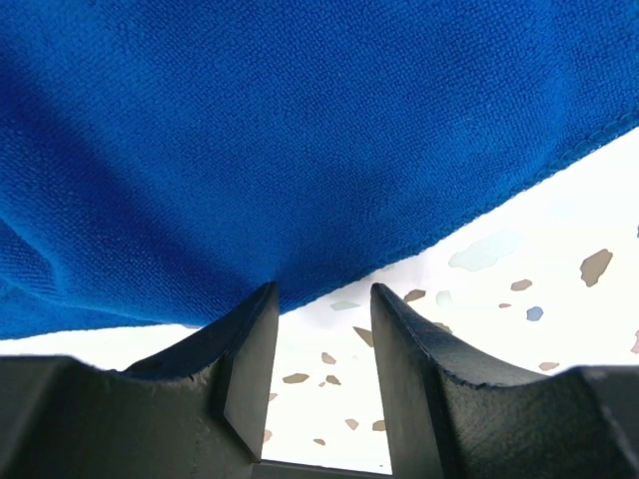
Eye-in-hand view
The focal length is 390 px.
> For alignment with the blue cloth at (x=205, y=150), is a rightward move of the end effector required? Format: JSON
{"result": false}
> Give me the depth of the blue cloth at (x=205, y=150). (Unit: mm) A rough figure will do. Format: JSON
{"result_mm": 121}
